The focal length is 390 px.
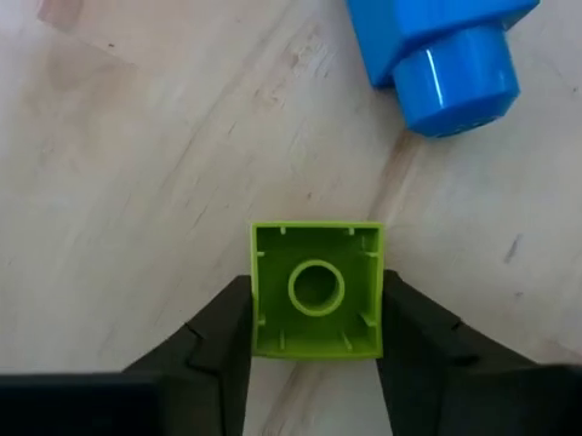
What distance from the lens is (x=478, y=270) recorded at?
11.5 centimetres

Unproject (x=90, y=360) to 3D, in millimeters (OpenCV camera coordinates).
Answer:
(-60, 42, 112)

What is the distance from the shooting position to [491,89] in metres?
0.09

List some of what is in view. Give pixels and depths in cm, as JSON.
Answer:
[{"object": "blue brick", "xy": [443, 55], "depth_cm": 9.0}, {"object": "lime-green brick", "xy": [317, 291], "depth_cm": 9.8}]

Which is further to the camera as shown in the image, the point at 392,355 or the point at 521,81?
the point at 521,81

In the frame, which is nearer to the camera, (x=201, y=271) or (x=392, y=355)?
(x=392, y=355)

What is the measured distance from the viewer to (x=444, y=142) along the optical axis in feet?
0.38

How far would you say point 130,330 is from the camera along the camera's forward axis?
0.11 m

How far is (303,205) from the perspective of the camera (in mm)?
115

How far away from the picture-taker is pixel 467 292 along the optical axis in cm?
11.5

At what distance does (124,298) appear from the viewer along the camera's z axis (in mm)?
113

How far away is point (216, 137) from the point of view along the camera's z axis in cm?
11.5

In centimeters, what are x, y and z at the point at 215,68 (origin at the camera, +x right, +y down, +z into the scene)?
(-2.3, -4.4, 11.6)

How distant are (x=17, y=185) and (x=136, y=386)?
0.354 ft

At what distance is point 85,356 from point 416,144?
0.12 meters

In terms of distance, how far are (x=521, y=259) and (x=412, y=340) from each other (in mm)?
62

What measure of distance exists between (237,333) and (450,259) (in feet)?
0.23
